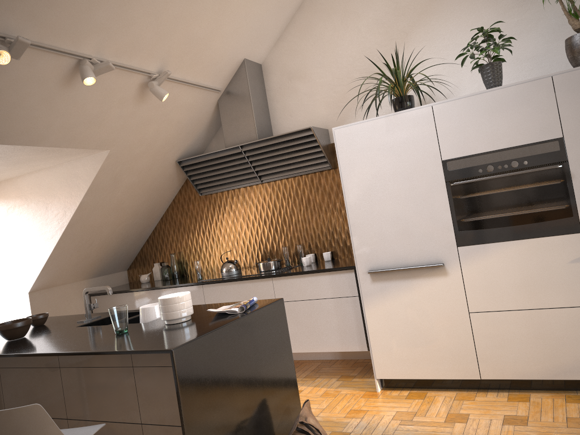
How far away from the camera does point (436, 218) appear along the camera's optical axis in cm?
347

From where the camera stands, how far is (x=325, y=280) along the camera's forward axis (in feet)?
13.4

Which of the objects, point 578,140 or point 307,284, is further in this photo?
point 307,284

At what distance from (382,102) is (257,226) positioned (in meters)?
1.73

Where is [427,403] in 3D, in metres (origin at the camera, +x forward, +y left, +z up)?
(3.38, -0.93, -1.40)

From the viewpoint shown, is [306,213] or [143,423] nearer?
[143,423]

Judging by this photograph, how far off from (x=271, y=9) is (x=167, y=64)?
1.12 metres

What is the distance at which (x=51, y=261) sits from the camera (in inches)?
186

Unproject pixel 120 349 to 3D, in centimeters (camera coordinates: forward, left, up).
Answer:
(231, 78, -71)

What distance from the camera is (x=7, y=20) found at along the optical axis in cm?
284

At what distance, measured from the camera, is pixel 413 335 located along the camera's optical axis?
3.58 metres

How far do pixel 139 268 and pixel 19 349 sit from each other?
10.2 feet

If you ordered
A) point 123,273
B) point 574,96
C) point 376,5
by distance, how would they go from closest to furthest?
point 574,96 < point 376,5 < point 123,273

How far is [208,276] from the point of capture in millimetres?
5116

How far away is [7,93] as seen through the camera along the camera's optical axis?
3.16m

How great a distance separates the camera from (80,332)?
2998 millimetres

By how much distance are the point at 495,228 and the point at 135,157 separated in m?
3.07

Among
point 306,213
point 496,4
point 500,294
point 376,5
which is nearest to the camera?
point 500,294

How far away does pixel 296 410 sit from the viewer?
294 cm

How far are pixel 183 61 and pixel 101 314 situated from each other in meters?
2.08

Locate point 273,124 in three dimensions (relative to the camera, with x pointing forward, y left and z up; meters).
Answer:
(4.93, 0.16, 0.70)

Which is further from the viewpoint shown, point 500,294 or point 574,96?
point 500,294

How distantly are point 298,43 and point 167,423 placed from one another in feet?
11.4
